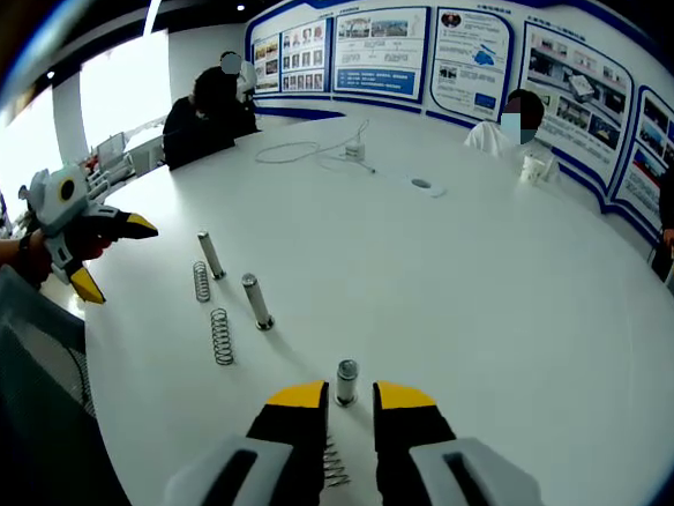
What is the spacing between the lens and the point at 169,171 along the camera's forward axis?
1.830 feet

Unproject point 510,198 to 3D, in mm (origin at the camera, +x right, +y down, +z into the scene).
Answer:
(390, -132, 438)

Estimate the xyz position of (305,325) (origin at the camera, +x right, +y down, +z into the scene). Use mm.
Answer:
(-28, 62, 203)

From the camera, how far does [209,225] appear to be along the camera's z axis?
325 millimetres

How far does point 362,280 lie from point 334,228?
0.320ft

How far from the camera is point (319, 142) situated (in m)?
0.650

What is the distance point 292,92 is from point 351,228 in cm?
364.6

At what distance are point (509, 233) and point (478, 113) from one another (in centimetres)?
189.6

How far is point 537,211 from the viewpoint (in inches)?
15.90

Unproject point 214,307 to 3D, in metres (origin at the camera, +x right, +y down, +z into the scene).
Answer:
(-0.122, 0.052, 0.214)

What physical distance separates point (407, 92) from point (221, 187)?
88.11 inches

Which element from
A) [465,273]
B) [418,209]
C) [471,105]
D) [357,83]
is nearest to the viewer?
[465,273]

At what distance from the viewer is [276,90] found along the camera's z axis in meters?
3.234

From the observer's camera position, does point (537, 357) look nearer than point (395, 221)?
Yes

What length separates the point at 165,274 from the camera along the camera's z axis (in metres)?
0.247

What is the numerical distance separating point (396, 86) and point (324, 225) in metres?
2.373

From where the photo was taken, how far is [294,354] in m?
0.181

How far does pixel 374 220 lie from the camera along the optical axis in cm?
33.2

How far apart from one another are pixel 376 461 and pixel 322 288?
0.537 feet

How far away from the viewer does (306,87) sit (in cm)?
277.6

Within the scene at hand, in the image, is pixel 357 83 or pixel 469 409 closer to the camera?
pixel 469 409

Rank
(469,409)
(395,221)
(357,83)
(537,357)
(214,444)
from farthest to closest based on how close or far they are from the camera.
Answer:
1. (357,83)
2. (395,221)
3. (537,357)
4. (469,409)
5. (214,444)

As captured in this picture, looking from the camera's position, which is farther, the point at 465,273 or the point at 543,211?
the point at 543,211
